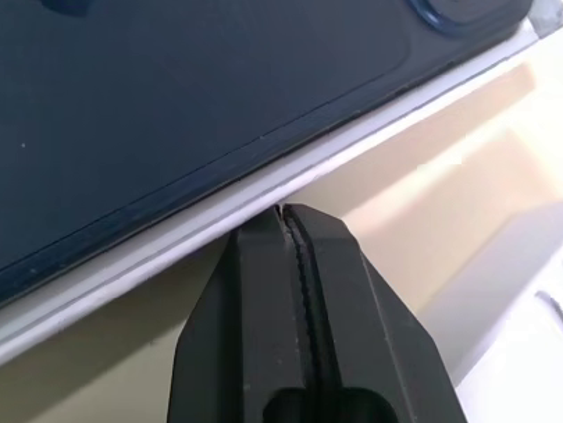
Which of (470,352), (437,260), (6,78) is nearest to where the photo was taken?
(6,78)

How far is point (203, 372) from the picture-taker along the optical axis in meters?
0.062

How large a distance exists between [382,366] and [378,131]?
1.95 inches

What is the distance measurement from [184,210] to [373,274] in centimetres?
2.8

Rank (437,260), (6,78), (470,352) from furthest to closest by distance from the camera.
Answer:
(437,260), (470,352), (6,78)

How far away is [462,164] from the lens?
147 millimetres

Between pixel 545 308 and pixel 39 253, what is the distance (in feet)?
0.402

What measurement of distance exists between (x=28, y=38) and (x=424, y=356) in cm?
6.6

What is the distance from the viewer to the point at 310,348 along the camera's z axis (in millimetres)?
66

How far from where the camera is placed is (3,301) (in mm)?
66

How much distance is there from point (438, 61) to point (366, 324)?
0.212 feet

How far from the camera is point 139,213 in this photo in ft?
0.241

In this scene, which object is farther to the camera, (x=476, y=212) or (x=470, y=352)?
(x=476, y=212)

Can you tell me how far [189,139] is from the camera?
0.080 m

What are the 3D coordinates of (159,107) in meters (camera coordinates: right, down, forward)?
(-0.018, -0.015, 0.079)

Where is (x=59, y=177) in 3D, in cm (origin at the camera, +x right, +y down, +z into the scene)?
(-3.0, -0.5, 7.1)

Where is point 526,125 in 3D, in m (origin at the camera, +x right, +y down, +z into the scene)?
(0.072, -0.025, 0.167)

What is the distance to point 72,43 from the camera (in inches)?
2.94

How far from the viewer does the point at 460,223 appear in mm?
142

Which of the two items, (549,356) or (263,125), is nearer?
(263,125)

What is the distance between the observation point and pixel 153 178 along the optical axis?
0.250 ft

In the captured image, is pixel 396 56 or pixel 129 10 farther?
pixel 396 56
